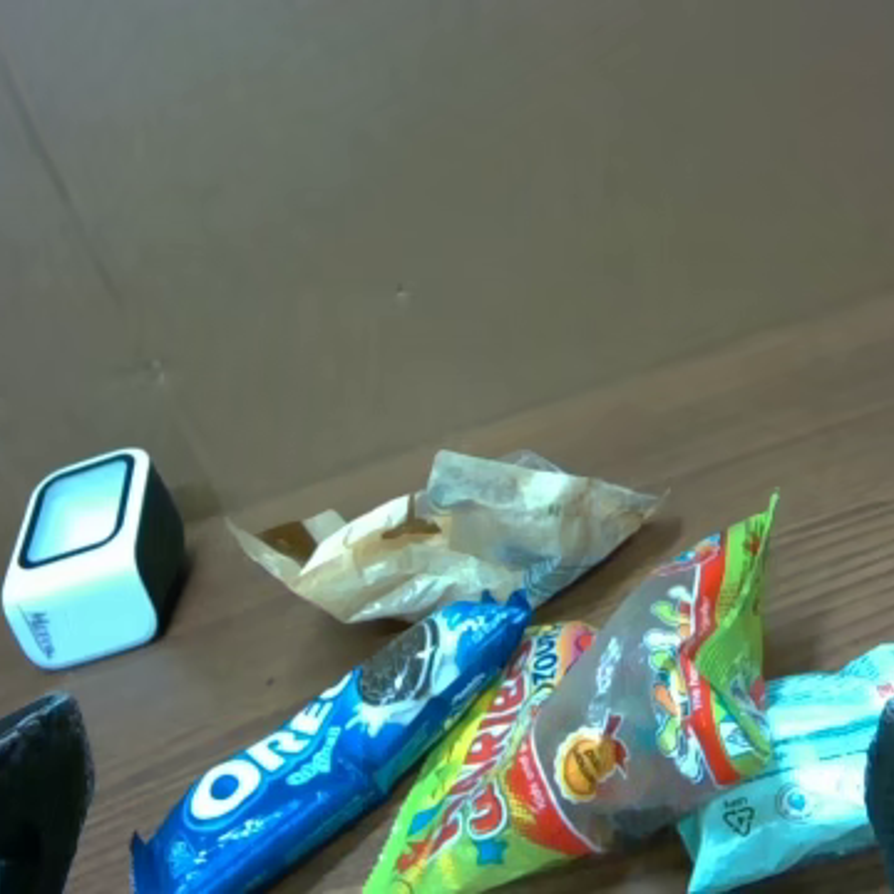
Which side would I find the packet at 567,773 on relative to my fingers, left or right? Right, as far as I can tell.
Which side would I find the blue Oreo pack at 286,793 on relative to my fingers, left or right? Left, as far as I can tell.
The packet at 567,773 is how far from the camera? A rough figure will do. Looks like 10 inches.
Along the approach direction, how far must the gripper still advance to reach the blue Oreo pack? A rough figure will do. Something like 6 inches.
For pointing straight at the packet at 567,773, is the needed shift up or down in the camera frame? Nudge it down.
